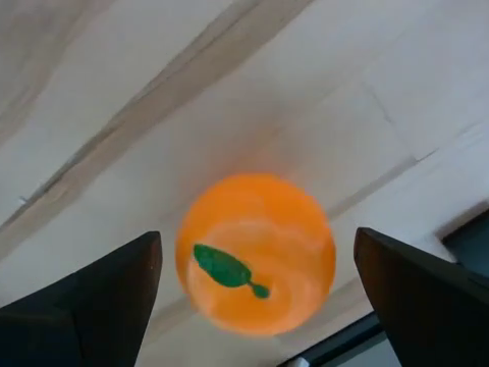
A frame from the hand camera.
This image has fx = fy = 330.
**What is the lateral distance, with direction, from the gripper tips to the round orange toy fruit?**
0.2 cm left

